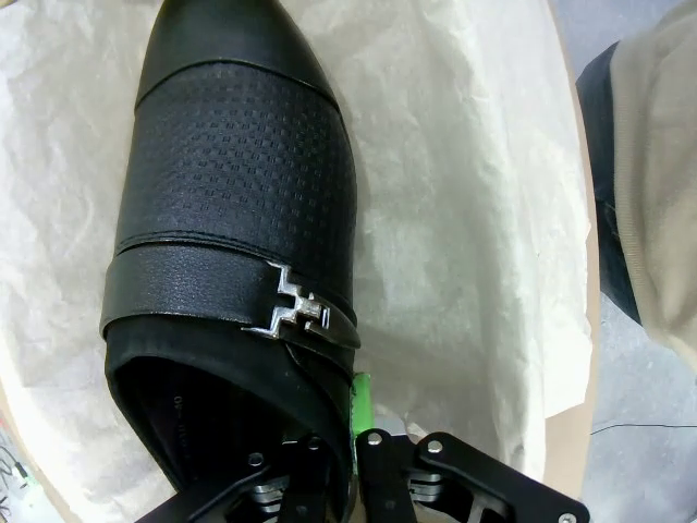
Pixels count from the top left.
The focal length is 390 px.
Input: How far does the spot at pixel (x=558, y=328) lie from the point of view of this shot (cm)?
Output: 22.5 centimeters.
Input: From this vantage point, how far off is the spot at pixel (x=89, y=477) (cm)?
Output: 14.4 centimeters.
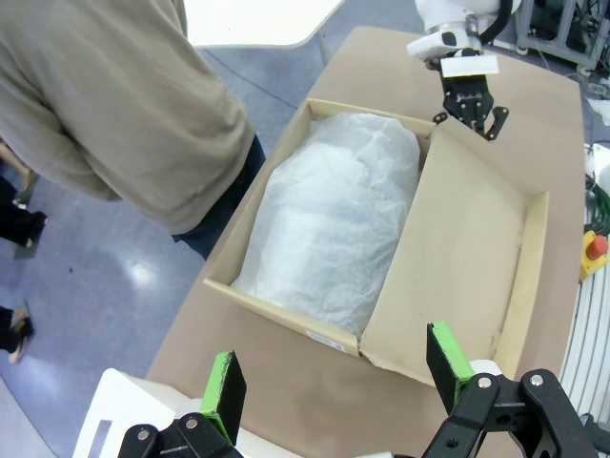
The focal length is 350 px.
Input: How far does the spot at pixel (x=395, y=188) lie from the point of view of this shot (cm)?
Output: 46.3 centimeters.
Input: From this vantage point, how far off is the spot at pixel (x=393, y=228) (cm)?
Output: 44.3 centimeters.
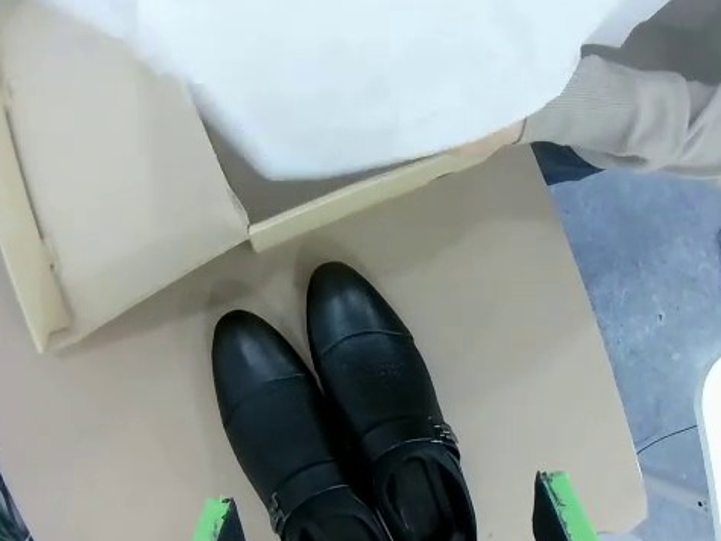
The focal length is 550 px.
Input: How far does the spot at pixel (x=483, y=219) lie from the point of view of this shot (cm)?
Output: 50.3 centimeters.
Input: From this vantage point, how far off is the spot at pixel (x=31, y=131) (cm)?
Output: 44.5 centimeters.
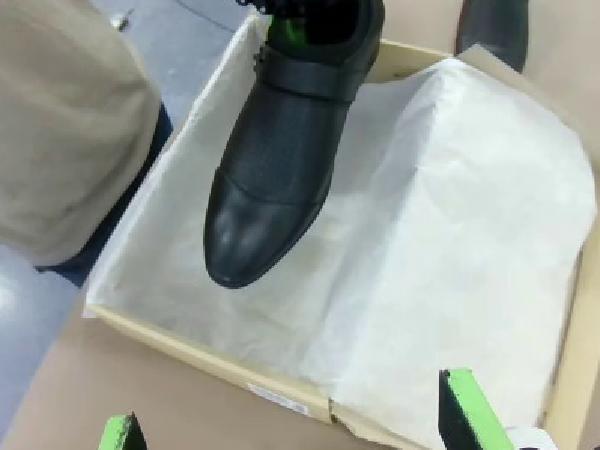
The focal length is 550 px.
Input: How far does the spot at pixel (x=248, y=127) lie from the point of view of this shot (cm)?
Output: 38.3 centimeters.
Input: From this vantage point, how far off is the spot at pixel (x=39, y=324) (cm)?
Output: 158.5 centimeters.
